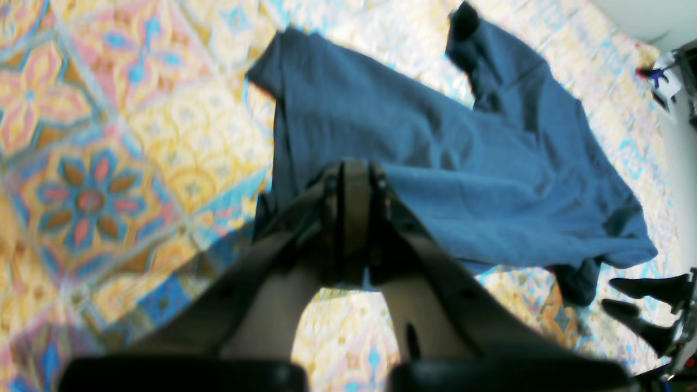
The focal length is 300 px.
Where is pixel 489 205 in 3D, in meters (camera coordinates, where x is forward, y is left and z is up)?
(0.371, -0.170, -0.008)

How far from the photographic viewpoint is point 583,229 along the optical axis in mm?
474

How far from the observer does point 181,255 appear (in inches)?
9.16

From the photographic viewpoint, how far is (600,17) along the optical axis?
28.39 inches

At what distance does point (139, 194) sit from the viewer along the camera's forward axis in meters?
0.230

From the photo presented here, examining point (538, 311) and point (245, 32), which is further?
point (538, 311)

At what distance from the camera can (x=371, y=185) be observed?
10.5 centimetres

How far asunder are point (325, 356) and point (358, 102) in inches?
10.20

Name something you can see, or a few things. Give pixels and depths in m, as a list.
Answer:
- fabric (490, 164): 0.401 m

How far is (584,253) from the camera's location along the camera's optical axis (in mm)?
436

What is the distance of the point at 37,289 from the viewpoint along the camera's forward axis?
19.3 centimetres

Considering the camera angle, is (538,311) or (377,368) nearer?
(377,368)

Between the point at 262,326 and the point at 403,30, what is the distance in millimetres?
428

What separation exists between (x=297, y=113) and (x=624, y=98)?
2.679ft

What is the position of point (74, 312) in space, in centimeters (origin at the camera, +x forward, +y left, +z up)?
(19.9, 19.1, -7.8)

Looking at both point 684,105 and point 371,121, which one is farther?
point 684,105

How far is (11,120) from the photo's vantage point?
206 mm

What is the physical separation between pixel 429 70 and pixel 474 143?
0.384ft
